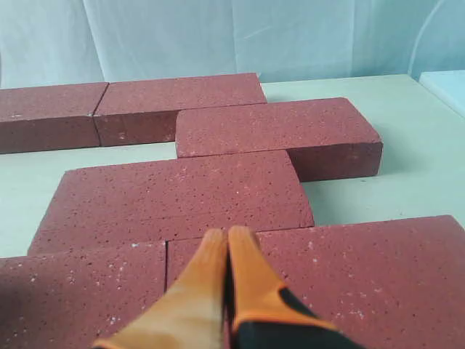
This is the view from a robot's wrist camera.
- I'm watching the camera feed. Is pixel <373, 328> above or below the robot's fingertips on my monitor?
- Pixel <373, 328> appears below the robot's fingertips in the photo.
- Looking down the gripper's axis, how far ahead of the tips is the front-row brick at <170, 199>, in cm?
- 20.0 cm along the approach axis.
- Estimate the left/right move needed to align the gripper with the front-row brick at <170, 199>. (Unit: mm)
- About 54 mm left, I think.
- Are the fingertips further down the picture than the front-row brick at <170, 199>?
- Yes.
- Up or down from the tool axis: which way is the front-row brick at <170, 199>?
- Move the gripper down.
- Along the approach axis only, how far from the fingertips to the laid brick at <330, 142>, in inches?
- That'd be 11.2 in.
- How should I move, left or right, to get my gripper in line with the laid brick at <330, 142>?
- Right!
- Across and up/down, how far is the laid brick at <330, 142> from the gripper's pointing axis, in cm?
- You'd move 11.5 cm right and 5.1 cm down.
